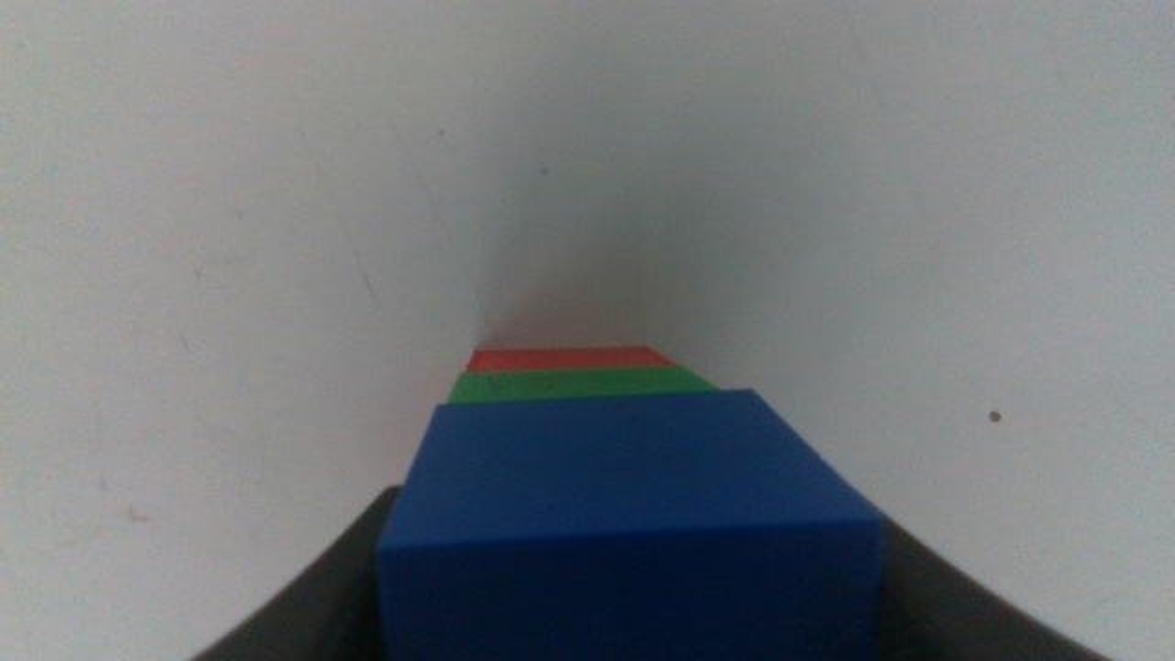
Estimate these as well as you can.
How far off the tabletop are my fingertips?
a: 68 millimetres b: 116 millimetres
b
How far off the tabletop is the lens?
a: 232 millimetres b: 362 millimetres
a
